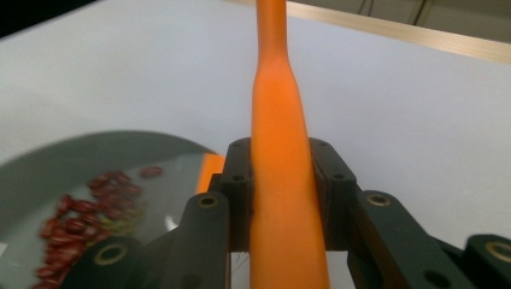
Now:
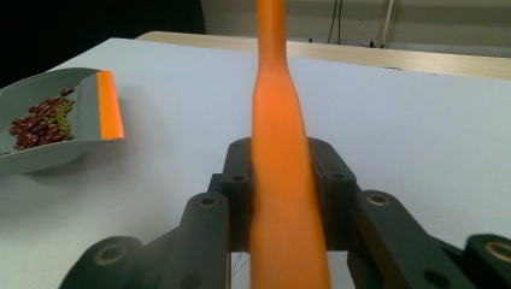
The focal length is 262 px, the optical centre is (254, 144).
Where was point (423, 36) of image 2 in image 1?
[458, 25]
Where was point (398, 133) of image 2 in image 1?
[495, 134]
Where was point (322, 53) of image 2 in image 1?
[384, 31]
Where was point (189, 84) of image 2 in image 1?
[242, 48]
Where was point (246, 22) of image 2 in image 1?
out of view
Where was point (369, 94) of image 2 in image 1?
[453, 85]
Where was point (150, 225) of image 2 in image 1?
hidden
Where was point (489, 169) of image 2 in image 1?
out of view
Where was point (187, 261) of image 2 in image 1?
on the gripper
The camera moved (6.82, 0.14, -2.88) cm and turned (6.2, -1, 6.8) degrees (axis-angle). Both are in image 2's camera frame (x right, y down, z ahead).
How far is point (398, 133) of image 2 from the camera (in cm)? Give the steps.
In image 1: (495, 134)
Lens distortion: small
Corrected for the turn = (495, 134) rotated by (-6.2, 1, -6.8) degrees = (501, 133)
Disparity in x = 501 - 398 = 103 px
Pixels from centre = 501 - 254 = 247 px
Depth = (focal length * move right - pixels from centre * move ahead) / disparity = (262 * 6.82 - 247 * (-2.88)) / 103 = (1786.84 - (-711.36)) / 103 = 2498.2 / 103 = 24.3 cm
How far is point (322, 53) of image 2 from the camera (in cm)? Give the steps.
In image 1: (384, 31)
Lens distortion: small
Corrected for the turn = (384, 31) rotated by (-6.2, 1, -6.8) degrees = (372, 48)
Disparity in x = 372 - 322 = 50 px
Pixels from centre = 372 - 254 = 118 px
Depth = (focal length * move right - pixels from centre * move ahead) / disparity = (262 * 6.82 - 118 * (-2.88)) / 50 = (1786.84 - (-339.84)) / 50 = 2126.68 / 50 = 42.5 cm
